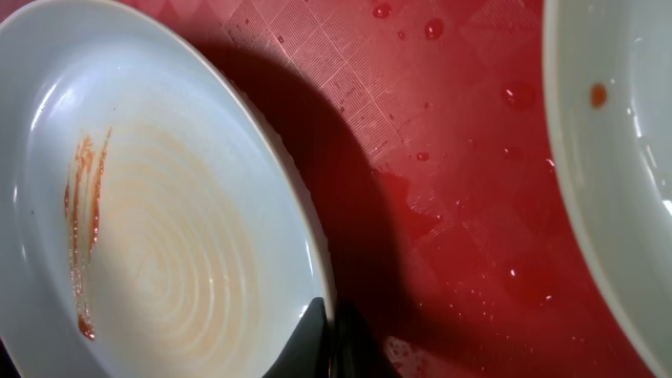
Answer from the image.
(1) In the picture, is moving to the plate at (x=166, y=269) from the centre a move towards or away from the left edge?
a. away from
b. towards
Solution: b.
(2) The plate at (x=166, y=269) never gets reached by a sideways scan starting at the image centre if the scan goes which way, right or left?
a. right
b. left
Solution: a.
